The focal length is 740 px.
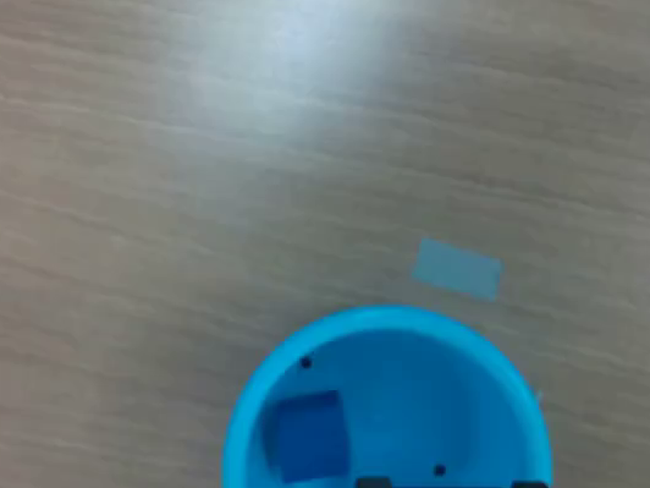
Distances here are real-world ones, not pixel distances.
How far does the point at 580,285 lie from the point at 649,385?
4.8 cm

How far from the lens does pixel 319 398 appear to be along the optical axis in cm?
28.8

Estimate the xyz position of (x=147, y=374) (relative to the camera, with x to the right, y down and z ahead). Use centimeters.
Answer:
(-7.2, 5.3, 30.1)

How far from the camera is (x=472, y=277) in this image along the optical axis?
30.0cm

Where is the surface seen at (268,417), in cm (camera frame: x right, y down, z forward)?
(-2.1, 6.5, 27.9)

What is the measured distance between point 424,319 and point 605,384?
114 mm

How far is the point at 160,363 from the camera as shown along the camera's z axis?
301 millimetres

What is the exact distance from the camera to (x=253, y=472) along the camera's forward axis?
245mm

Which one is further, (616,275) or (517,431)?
(616,275)

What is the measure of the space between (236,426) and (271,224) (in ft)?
0.32

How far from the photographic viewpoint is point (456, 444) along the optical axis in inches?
11.46

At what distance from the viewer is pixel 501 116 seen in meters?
0.30

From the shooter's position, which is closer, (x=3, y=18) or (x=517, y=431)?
(x=517, y=431)

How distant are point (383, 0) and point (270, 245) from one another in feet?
0.35

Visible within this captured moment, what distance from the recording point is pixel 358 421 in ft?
0.97

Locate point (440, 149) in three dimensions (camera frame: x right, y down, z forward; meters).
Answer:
(0.046, -0.037, 0.299)

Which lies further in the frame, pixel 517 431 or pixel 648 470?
pixel 648 470

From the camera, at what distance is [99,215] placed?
0.30m

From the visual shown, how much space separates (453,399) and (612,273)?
0.08 meters

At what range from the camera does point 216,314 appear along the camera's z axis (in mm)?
301

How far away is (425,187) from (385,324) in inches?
3.50
